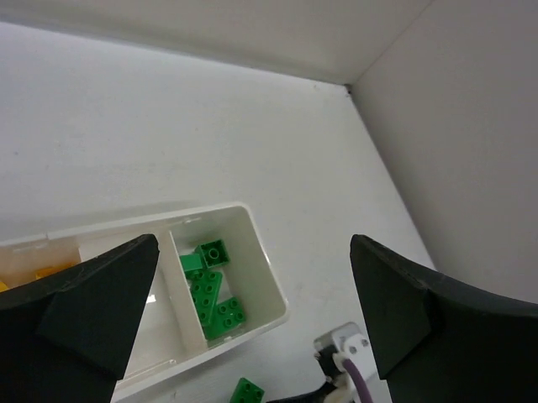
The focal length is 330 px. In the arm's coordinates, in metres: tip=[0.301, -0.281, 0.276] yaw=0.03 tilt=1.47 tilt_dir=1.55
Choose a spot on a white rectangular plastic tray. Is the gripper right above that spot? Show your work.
White rectangular plastic tray: pixel (171, 346)
Going straight down, the gripper lands at: (144, 341)
Gap right in the image: about 0.028 m
Gap up in the image: about -0.003 m
Image right, in the arm's axes = (cos(yaw), sin(yaw)) = (cos(0.03), sin(0.03)) = (1.000, 0.030)
Image up, in the arm's axes = (-sin(yaw), cos(yaw)) = (-0.030, 1.000)
Move = gap right * image right + gap up * image up = 0.028 * (1.000, 0.030) + (-0.003) * (-0.030, 1.000) = (0.028, -0.002) m
Target = tip + move = (0.301, -0.281) + (0.028, -0.002) = (0.329, -0.283) m
Distance to move = sqrt(0.028^2 + (-0.002)^2) = 0.028 m
Lined up (within 0.02 m)? 0.028 >= 0.02, so no
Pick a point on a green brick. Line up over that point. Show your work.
Green brick: pixel (247, 388)
Going straight down, the gripper lands at: (144, 341)
Gap right in the image: about 0.120 m
Gap up in the image: about -0.041 m
Image right, in the arm's axes = (cos(yaw), sin(yaw)) = (cos(0.03), sin(0.03)) = (1.000, 0.030)
Image up, in the arm's axes = (-sin(yaw), cos(yaw)) = (-0.030, 1.000)
Move = gap right * image right + gap up * image up = 0.120 * (1.000, 0.030) + (-0.041) * (-0.030, 1.000) = (0.121, -0.037) m
Target = tip + move = (0.301, -0.281) + (0.121, -0.037) = (0.422, -0.318) m
Distance to move = sqrt(0.121^2 + (-0.037)^2) = 0.127 m
Lined up already (within 0.02 m)? 0.127 >= 0.02, so no
